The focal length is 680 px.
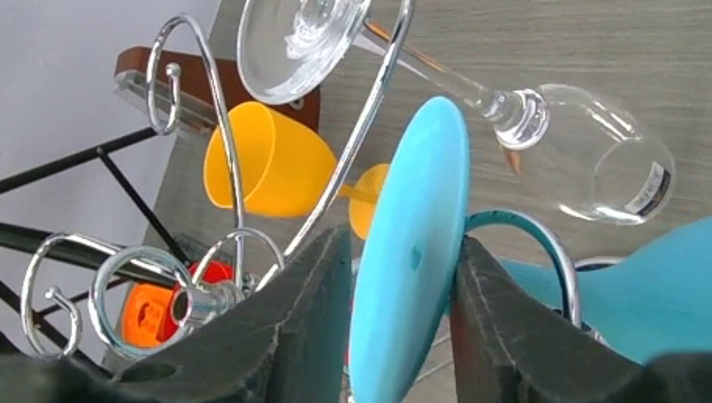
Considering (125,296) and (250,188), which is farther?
(125,296)

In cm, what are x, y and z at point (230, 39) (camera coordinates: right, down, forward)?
(-16.1, -21.1, 88.1)

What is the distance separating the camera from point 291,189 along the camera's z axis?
1.697 feet

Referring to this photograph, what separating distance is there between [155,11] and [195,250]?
1.121 feet

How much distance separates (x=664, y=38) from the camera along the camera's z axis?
0.48m

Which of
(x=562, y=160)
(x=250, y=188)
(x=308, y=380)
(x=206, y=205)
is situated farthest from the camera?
(x=206, y=205)

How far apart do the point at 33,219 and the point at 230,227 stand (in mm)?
279

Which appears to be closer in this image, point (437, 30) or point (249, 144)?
point (249, 144)

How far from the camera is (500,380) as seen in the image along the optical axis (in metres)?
0.07

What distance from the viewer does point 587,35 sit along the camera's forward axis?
52.7 cm

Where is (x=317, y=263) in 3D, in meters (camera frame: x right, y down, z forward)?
(-0.006, 0.011, 0.120)

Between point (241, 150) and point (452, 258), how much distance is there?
438 millimetres

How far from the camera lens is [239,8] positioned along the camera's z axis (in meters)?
0.88

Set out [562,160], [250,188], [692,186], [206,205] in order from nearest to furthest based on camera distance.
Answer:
[562,160] < [692,186] < [250,188] < [206,205]

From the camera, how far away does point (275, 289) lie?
108 millimetres

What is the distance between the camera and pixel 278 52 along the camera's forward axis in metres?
0.21

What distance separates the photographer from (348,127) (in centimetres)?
69.1

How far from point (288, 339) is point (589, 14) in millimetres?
514

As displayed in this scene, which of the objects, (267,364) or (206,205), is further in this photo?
(206,205)

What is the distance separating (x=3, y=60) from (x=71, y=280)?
0.970ft

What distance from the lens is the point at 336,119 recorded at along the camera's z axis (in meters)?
0.71

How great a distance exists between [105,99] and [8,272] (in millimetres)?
246

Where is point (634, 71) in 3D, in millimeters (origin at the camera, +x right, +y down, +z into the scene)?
(212, -99, 493)
